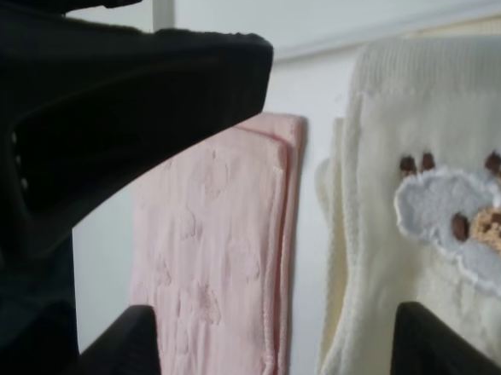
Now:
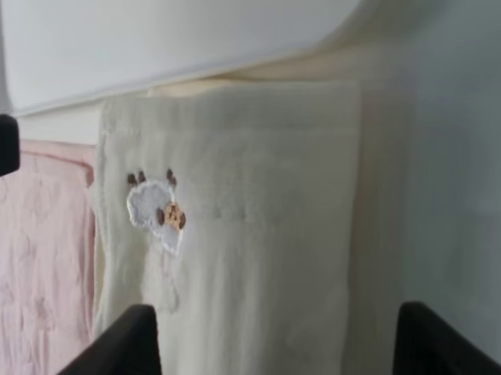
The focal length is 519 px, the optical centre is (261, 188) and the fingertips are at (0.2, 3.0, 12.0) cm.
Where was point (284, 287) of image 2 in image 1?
out of view
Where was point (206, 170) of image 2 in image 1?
out of view
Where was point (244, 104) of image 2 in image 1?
out of view
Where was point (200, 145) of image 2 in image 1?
out of view
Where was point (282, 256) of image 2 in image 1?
out of view
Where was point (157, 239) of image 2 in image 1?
[447, 261]
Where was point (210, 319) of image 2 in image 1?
out of view
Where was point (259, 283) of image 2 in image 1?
out of view
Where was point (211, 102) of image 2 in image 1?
out of view
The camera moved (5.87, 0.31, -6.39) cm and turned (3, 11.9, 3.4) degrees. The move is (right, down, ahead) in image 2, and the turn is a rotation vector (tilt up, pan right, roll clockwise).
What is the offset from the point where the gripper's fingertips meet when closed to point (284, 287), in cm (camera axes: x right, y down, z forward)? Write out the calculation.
In image 1: out of view, so can't triangulate
Depth by eye ≈ 16.8 cm
Right of the camera = (x − centre x) × depth / focal length = (284 − 261) × 16.8 / 519 = 0.7 cm
Down from the camera = (y − centre y) × depth / focal length = (287 − 188) × 16.8 / 519 = 3.2 cm
From the fingertips = (right, down, depth) − fingertips = (0.7, 3.2, 16.8) − (0.2, 3.0, 12.0) = (0.5, 0.2, 4.8) cm
If I closed now, would that point be between the fingertips? no
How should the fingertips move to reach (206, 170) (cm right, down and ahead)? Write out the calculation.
In image 1: out of view, so can't triangulate
Depth by eye ≈ 17.4 cm
Right of the camera = (x − centre x) × depth / focal length = (206 − 261) × 17.4 / 519 = -1.8 cm
Down from the camera = (y − centre y) × depth / focal length = (170 − 188) × 17.4 / 519 = -0.6 cm
From the fingertips = (right, down, depth) − fingertips = (-1.8, -0.6, 17.4) − (0.2, 3.0, 12.0) = (-2.0, -3.6, 5.4) cm
If I closed now, would that point be between the fingertips? no
